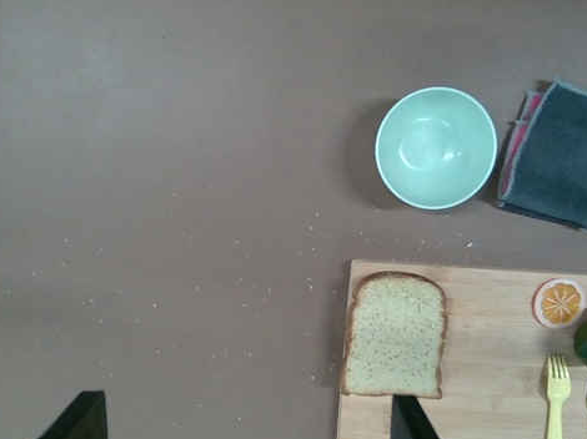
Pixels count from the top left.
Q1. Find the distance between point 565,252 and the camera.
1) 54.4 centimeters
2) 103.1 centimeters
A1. 1

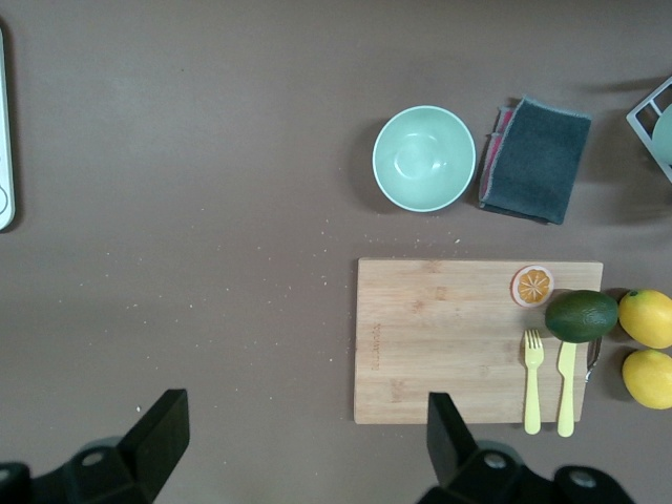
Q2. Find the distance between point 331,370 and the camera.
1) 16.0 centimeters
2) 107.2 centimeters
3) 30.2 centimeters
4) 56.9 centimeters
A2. 4

